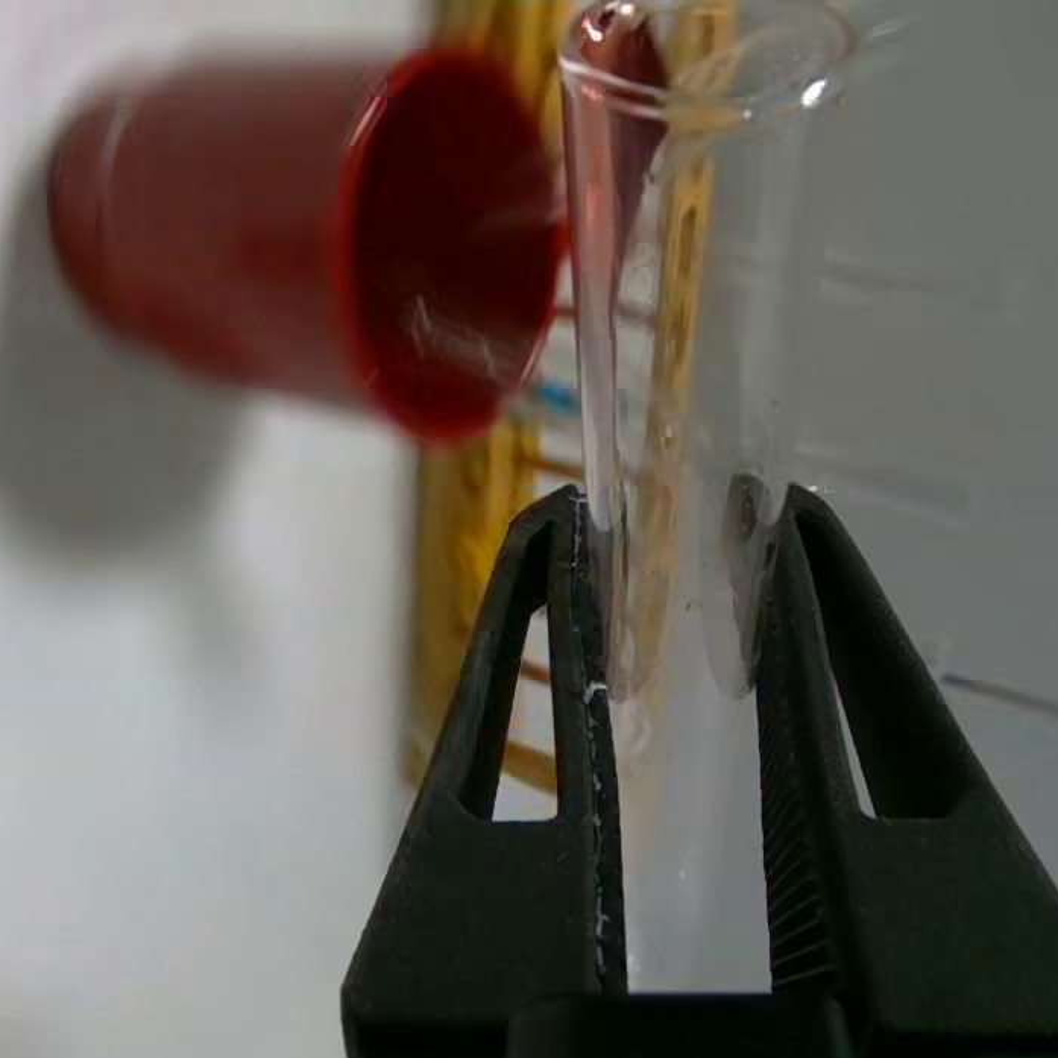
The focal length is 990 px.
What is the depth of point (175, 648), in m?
0.276
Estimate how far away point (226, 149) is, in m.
0.187
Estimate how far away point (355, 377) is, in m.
0.185
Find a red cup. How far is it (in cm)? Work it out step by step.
Position in the image: (308, 225)
Edge pixels: (297, 62), (317, 397)
Apparent size = √((317 - 297)² + (397 - 62)²) = 336 px
Real size ≈ 6.5 cm
Depth = focal length · real size / apparent size = 990 · 6.5 / 336 = 19.2 cm
